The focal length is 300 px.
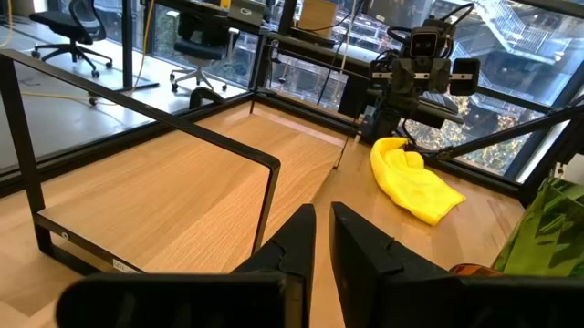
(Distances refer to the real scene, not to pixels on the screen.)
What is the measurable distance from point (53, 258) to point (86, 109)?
212.7 centimetres

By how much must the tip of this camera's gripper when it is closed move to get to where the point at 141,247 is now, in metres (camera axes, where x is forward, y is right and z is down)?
(0.141, -0.141, 0.050)

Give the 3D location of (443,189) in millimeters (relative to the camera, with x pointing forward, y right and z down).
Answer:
(594, 302, 45)

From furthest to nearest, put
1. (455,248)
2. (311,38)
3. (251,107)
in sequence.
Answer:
1. (311,38)
2. (251,107)
3. (455,248)

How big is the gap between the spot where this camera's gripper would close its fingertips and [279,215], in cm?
23.6

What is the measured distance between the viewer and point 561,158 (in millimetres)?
635

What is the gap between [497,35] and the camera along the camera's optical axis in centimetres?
212.0

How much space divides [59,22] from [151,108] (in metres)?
2.918

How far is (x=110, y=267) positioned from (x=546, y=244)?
0.447 meters

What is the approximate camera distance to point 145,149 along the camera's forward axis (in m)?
0.456

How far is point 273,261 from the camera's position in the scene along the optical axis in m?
0.063

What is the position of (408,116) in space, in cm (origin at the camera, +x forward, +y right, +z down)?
(69.7, 26.9, -12.0)

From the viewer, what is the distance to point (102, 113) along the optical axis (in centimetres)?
195.1

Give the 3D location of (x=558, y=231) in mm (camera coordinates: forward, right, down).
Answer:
(315, 285, 70)

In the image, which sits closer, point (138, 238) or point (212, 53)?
point (138, 238)

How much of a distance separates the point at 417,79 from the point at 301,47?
530 mm

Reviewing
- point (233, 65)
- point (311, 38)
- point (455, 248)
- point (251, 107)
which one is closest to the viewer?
point (455, 248)

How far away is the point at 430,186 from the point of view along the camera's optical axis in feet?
1.912

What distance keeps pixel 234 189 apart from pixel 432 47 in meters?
0.441

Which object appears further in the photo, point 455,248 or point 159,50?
point 159,50

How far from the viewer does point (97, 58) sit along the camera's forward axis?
2.637 m

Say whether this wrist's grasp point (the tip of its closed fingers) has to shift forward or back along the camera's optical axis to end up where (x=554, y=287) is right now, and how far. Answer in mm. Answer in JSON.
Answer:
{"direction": "back", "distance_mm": 75}

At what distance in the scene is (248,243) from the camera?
29.0 centimetres

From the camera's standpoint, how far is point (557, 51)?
2.055 meters

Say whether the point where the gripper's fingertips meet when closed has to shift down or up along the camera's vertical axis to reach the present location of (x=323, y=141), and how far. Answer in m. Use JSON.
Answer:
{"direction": "up", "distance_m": 0.067}

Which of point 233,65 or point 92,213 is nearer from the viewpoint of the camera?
point 92,213

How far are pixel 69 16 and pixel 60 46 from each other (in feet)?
0.838
